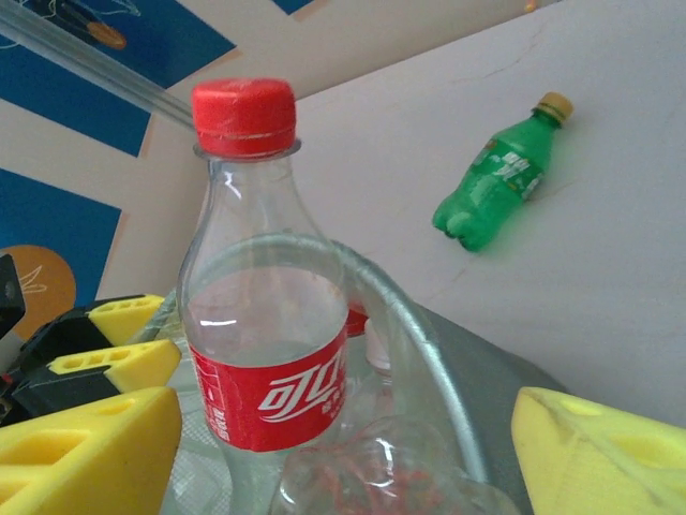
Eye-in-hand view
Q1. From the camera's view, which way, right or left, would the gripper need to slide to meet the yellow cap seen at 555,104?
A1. right

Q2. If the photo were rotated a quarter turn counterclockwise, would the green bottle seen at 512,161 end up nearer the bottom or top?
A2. top

